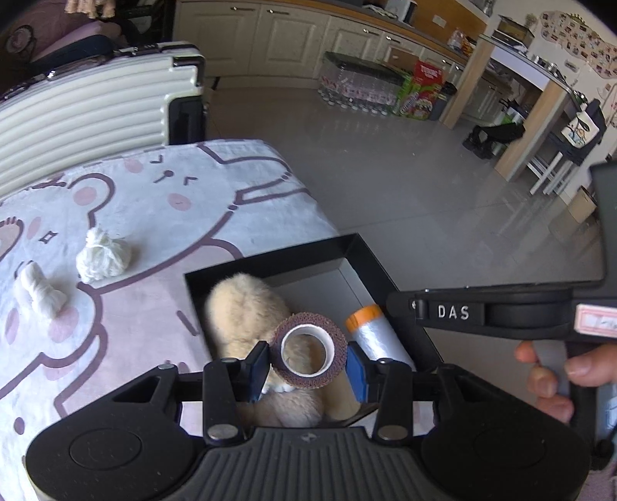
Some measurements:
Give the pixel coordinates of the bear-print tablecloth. 185,216
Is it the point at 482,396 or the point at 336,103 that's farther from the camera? point at 336,103
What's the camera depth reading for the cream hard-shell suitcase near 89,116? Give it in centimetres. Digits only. 31.8
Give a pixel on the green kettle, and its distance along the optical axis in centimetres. Green kettle not visible
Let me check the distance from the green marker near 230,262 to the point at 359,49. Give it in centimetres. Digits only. No green marker in this image
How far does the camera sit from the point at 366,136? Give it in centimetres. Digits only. 110.4
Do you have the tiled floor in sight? Yes
